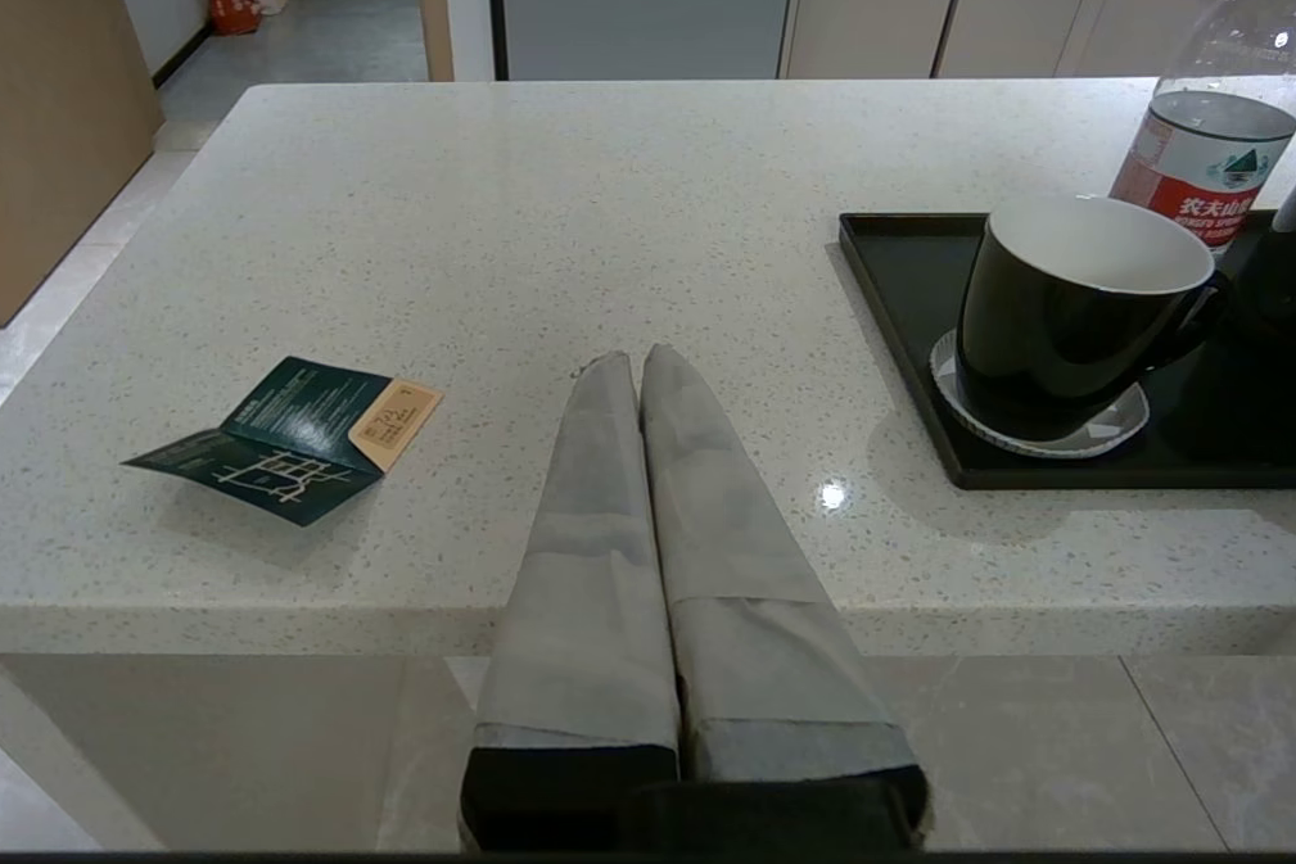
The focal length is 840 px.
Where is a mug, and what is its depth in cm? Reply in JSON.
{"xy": [1098, 286], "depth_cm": 37.7}
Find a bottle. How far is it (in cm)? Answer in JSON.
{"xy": [1234, 94], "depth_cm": 39.6}
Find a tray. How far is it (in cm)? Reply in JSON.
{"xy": [1263, 421], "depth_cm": 43.0}
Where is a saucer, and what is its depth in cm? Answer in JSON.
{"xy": [1115, 425], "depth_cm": 42.2}
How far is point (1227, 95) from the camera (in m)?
0.397
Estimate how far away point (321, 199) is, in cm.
63.4
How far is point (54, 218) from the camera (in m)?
2.275
